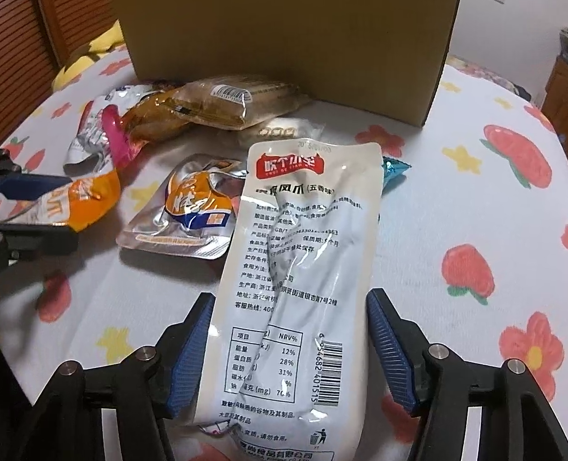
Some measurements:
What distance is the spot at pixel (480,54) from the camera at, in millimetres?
1318 mm, roughly.
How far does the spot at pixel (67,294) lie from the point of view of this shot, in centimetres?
Depth: 13 cm.
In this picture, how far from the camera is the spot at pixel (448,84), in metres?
That's 0.24 m.
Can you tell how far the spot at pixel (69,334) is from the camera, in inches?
5 in, roughly.
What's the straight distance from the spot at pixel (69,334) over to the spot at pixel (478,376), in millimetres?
Somewhere around 182 mm.
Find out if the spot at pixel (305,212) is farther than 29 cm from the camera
no
